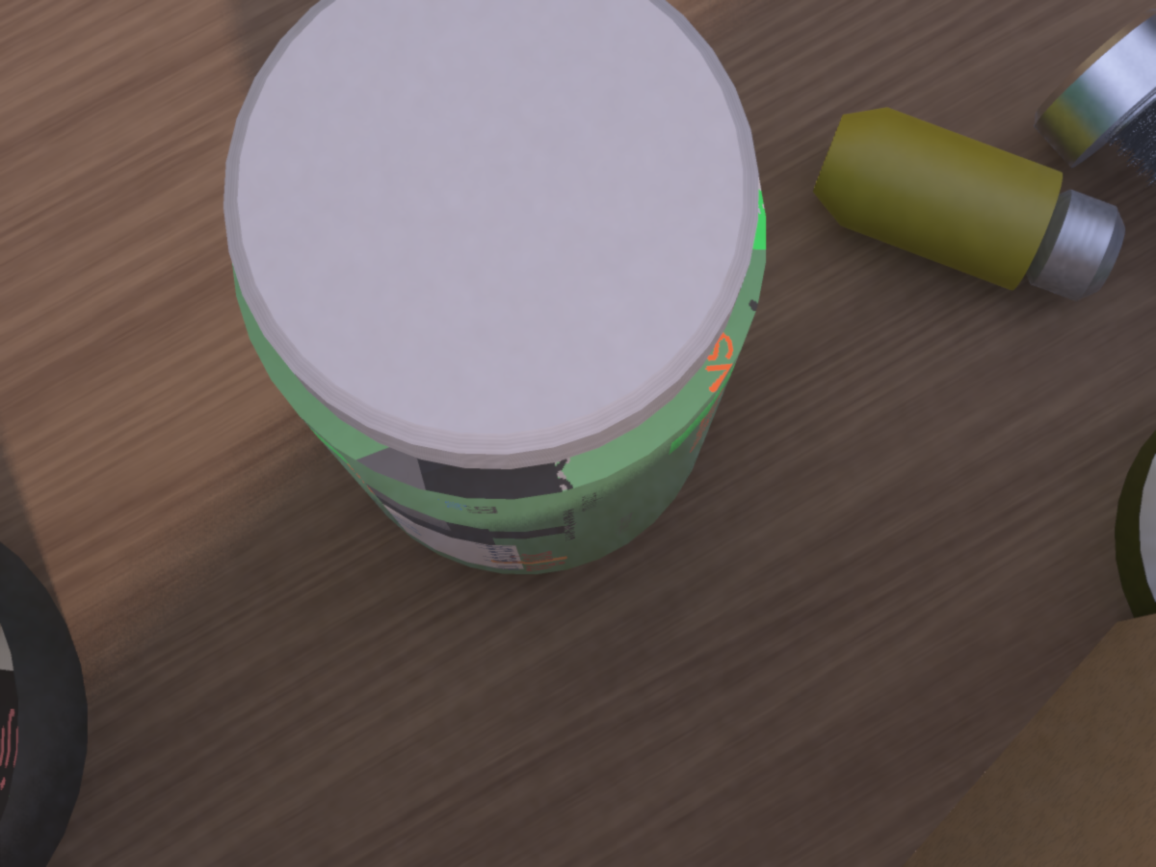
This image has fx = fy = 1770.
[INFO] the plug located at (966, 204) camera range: 31 cm
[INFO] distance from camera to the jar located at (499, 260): 20 cm
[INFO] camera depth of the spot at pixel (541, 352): 20 cm
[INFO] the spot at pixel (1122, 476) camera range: 32 cm
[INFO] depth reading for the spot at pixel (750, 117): 34 cm
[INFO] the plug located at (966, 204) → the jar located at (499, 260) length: 13 cm
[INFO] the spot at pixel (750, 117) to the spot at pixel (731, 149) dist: 14 cm
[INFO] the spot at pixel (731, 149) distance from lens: 20 cm
